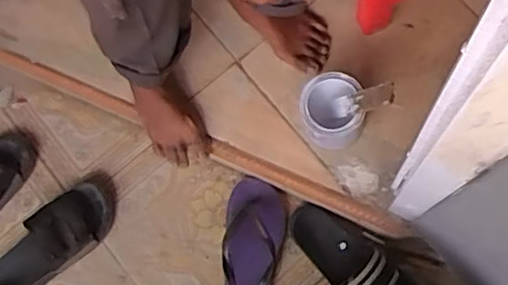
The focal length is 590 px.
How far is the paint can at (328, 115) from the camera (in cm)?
100.7
